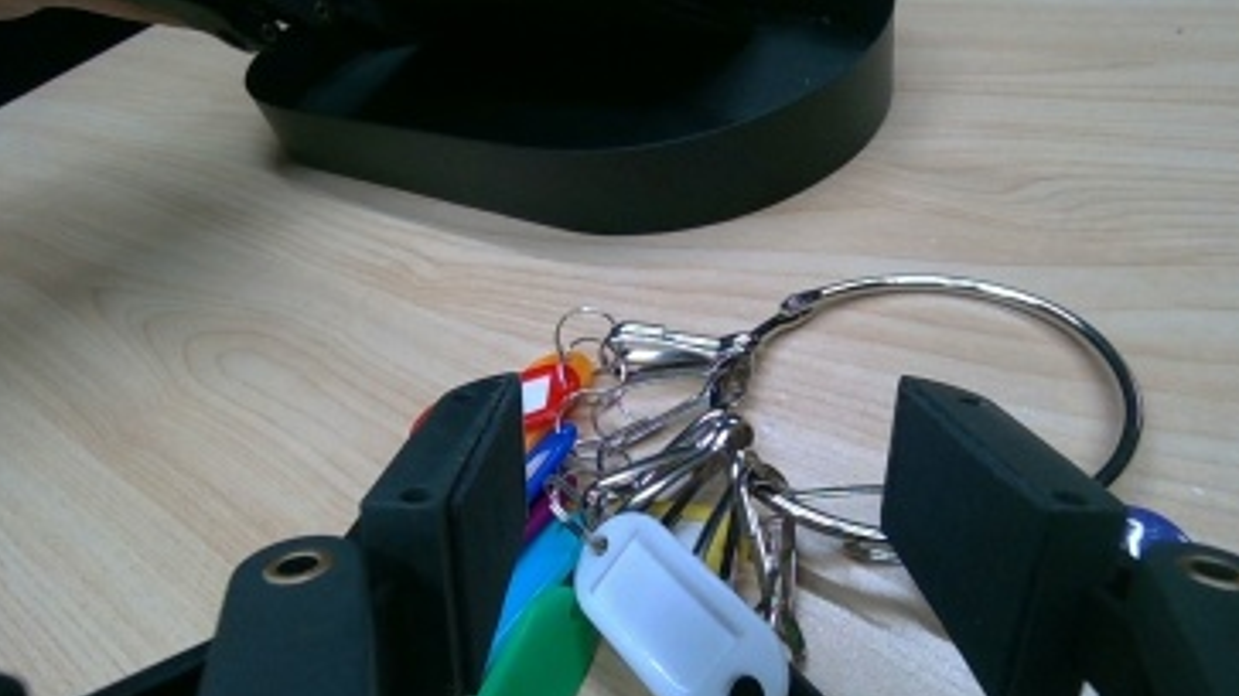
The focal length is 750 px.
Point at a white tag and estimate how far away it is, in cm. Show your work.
Location: (694, 643)
Endpoints: (639, 674), (726, 587)
Apparent size = sqrt((726 - 639)**2 + (674 - 587)**2) = 123 px
Physical size ~ 2.0 cm
Depth = focal length * physical size / apparent size = 750 * 2.0 / 123 = 12.2 cm
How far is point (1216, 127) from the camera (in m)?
0.208
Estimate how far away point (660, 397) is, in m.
0.185
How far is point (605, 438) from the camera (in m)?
0.172
